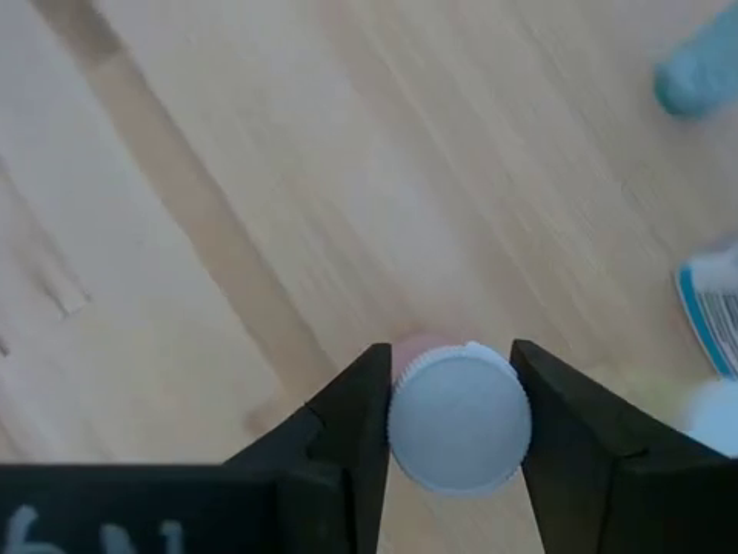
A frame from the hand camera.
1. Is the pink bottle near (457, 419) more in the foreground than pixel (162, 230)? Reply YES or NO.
YES
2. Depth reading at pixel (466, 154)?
about 15.6 centimetres
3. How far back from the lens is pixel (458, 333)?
about 15.3 centimetres
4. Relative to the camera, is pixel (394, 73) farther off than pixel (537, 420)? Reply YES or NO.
YES
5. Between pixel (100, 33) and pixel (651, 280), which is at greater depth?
pixel (100, 33)
